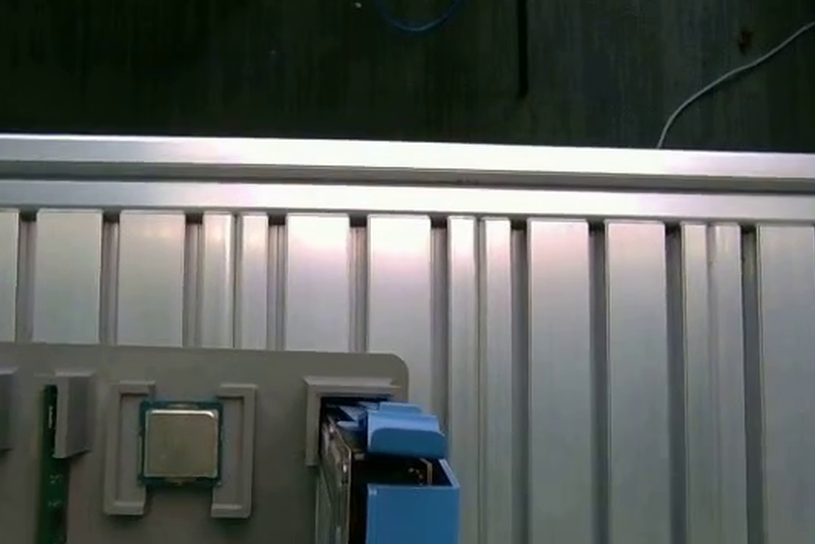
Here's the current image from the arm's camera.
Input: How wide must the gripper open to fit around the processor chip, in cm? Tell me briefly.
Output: Looks like 3.3 centimetres.
